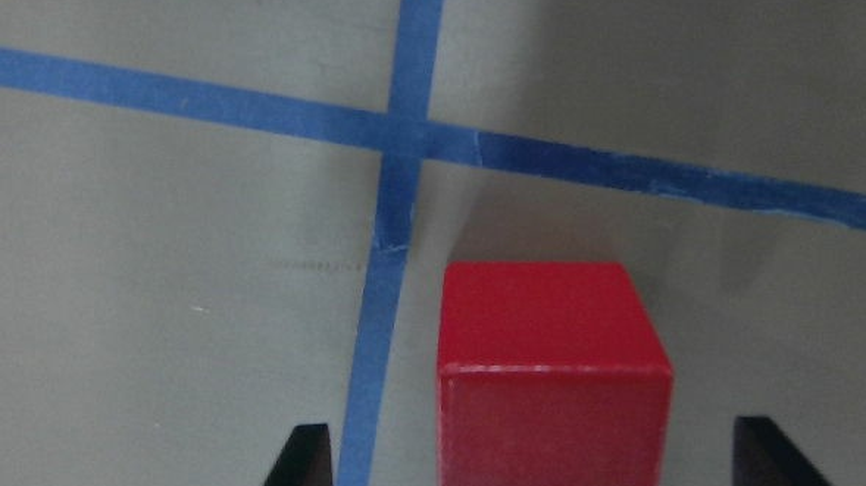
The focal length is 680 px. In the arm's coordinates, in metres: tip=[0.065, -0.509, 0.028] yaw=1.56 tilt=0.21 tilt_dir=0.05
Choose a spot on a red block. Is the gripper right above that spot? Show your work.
Red block: pixel (556, 375)
Where the gripper would land: (527, 437)
Gap right in the picture ~ 0.005 m
Gap up in the picture ~ 0.024 m
Picture right, in the arm's axes = (cos(yaw), sin(yaw)) = (cos(1.56), sin(1.56)) = (0.011, 1.000)
Picture up, in the arm's axes = (-sin(yaw), cos(yaw)) = (-1.000, 0.011)
Move = gap right * picture right + gap up * picture up = 0.005 * (0.011, 1.000) + 0.024 * (-1.000, 0.011) = (-0.024, 0.005) m
Goal = tip + move = (0.065, -0.509) + (-0.024, 0.005) = (0.041, -0.504) m
Distance to move = sqrt((-0.024)**2 + 0.005**2) = 0.025 m
Lined up (within 0.02 m)? 0.025 >= 0.02, so no
